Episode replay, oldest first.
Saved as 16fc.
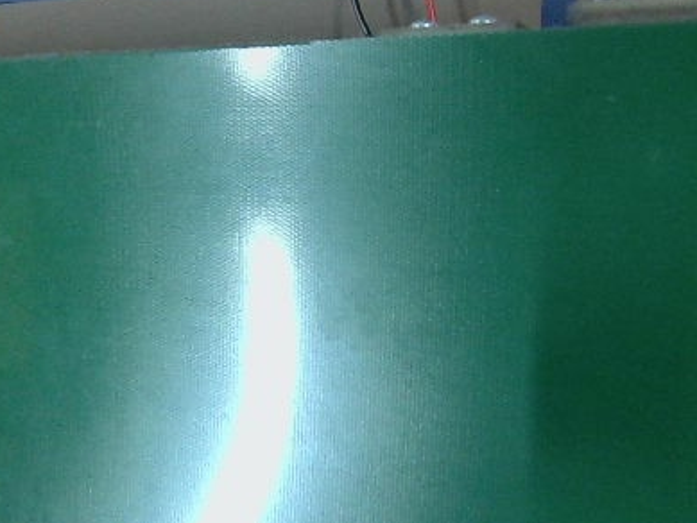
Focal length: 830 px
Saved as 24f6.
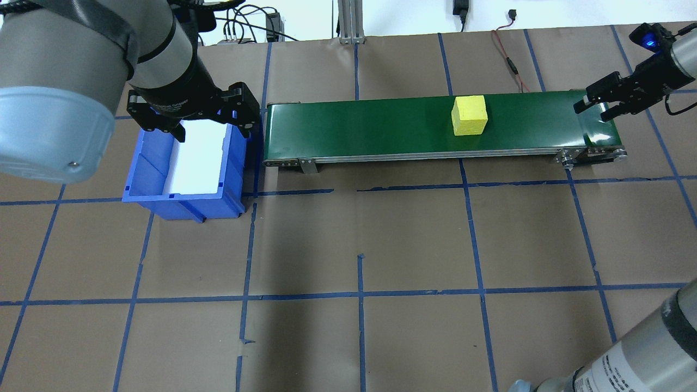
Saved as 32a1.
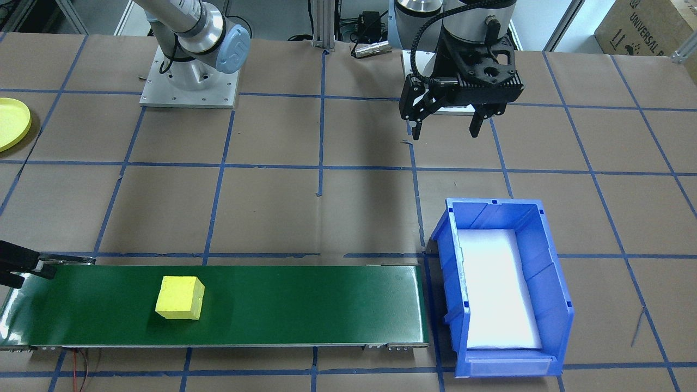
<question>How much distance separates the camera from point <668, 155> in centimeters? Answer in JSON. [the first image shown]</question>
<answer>{"result_cm": 16.4}</answer>
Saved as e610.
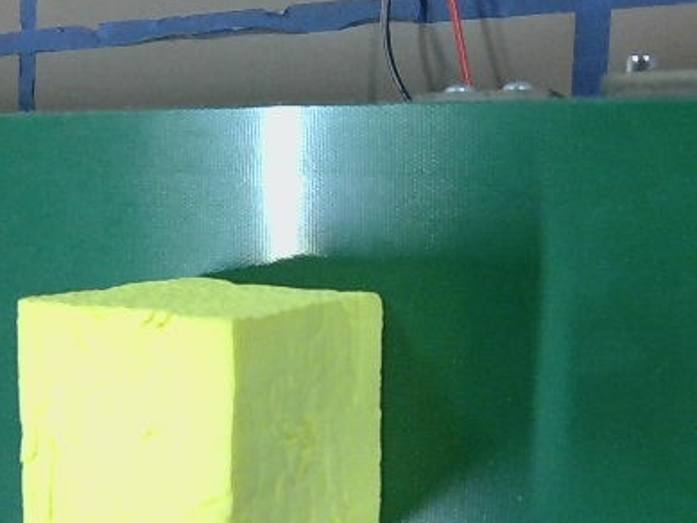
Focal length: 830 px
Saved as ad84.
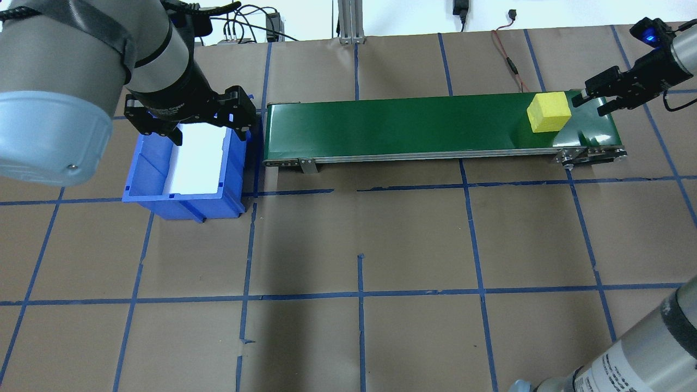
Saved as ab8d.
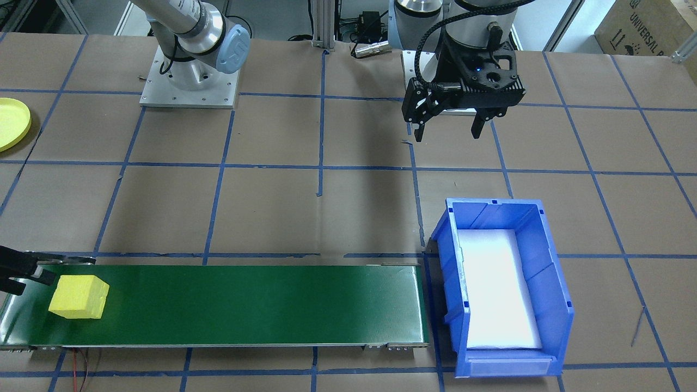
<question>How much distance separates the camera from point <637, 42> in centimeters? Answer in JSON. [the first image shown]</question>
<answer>{"result_cm": 16.5}</answer>
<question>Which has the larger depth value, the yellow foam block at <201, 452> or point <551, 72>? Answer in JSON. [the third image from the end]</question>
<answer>{"result": "point <551, 72>"}</answer>
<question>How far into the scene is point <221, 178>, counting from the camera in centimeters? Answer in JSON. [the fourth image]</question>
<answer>{"result_cm": 22.2}</answer>
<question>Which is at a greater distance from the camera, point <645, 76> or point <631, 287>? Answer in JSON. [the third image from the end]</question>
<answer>{"result": "point <645, 76>"}</answer>
